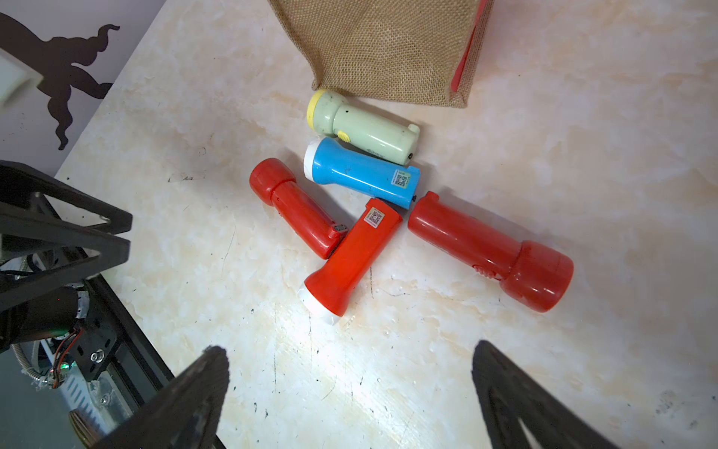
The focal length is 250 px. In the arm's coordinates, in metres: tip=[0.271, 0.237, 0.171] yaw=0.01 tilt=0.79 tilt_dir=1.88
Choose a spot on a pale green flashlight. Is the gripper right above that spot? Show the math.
Pale green flashlight: at (365, 128)
Going straight down, the gripper lands at: (398, 320)
Gap right in the image ≈ -0.021 m
Gap up in the image ≈ 0.175 m
Image right, in the arm's axes = (cos(yaw), sin(yaw)) = (cos(0.01), sin(0.01)) = (1.000, 0.010)
Image up, in the arm's axes = (-sin(yaw), cos(yaw)) = (-0.010, 1.000)
Move = gap right * image right + gap up * image up = -0.021 * (1.000, 0.010) + 0.175 * (-0.010, 1.000) = (-0.023, 0.175) m
New position = tip + move = (0.271, 0.237) + (-0.023, 0.175) = (0.248, 0.412) m
Length of the move = sqrt((-0.023)^2 + 0.175^2) = 0.177 m
Lined up (within 0.02 m)? 0.177 >= 0.02, so no
